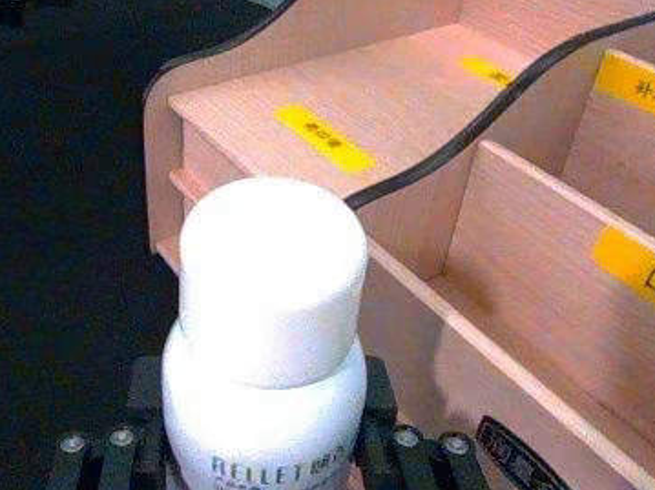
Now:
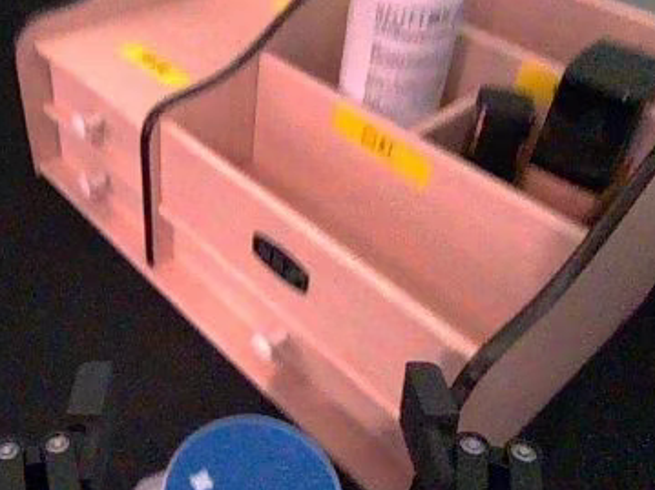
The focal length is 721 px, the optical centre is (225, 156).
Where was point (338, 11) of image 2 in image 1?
[579, 90]
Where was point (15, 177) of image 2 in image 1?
[122, 251]
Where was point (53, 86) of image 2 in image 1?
[185, 151]
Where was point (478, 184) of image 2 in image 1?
out of view
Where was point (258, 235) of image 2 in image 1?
[490, 422]
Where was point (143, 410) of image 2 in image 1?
out of view
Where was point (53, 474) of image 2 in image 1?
on the gripper
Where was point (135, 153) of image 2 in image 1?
hidden
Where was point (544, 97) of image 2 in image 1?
out of view
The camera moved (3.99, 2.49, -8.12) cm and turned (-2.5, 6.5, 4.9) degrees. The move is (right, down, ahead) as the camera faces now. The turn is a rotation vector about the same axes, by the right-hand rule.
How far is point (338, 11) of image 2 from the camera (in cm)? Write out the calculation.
Same point in image 1: (579, 90)
Lens distortion: small
With the camera's turn undone = (579, 90) rotated by (2.5, -6.5, -4.9) degrees = (476, 37)
Parallax in x = 476 − 338 = 138 px
Pixels from centre = 476 − 225 = 251 px
Depth = (focal length × move right − pixels from centre × move ahead) / parallax = (721 × 3.99 − 251 × (-8.12)) / 138 = (2876.79 − (-2038.12)) / 138 = 4914.91 / 138 = 35.6 cm
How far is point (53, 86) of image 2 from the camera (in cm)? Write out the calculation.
Same point in image 1: (185, 151)
Lens distortion: small
With the camera's turn undone = (185, 151) rotated by (2.5, -6.5, -4.9) degrees = (100, 126)
Parallax in x = 100 − 53 = 47 px
Pixels from centre = 100 − 225 = -125 px
Depth = (focal length × move right − pixels from centre × move ahead) / parallax = (721 × 3.99 − (-125) × (-8.12)) / 47 = (2876.79 − 1015) / 47 = 1861.79 / 47 = 39.6 cm
